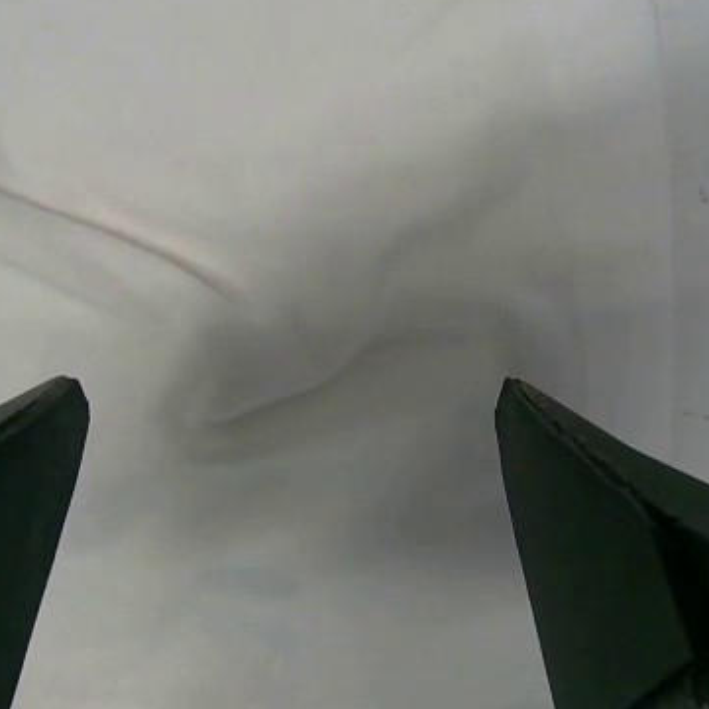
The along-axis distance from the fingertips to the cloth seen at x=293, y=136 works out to 7.0 centimetres.
